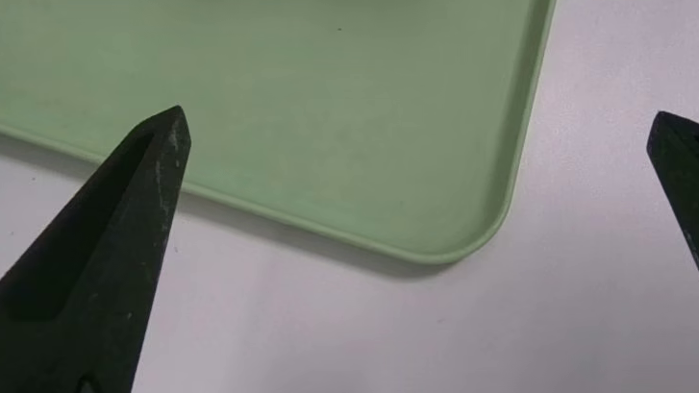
[request] What's the distance from my viewpoint to the surface at (x=266, y=80)? Answer in a sentence.
[reply] Measured from the camera, the surface at (x=266, y=80) is 10.1 inches away.
[request] Range to the surface at (x=652, y=198)? Tell me briefly.
[reply] The camera depth at the surface at (x=652, y=198) is 10.3 inches.
[request] Depth estimate for the surface at (x=566, y=208), please. Answer in a sentence.
[reply] The camera is separated from the surface at (x=566, y=208) by 10.1 inches.
[request] How far is the surface at (x=204, y=338) from me, looking through this camera? Answer in a sentence.
[reply] The distance between the lens and the surface at (x=204, y=338) is 9.3 inches.
[request] What's the distance from my viewpoint to the surface at (x=587, y=144)? Answer in a sentence.
[reply] Looking through the camera, the surface at (x=587, y=144) is about 10.4 inches away.
[request] Estimate depth: the surface at (x=208, y=198). Answer in a sentence.
[reply] In this image, the depth of the surface at (x=208, y=198) is roughly 9.7 inches.
[request] I'd like the distance from the camera to the surface at (x=172, y=81). Answer in a sentence.
[reply] The z-distance from the camera to the surface at (x=172, y=81) is 10.0 inches.
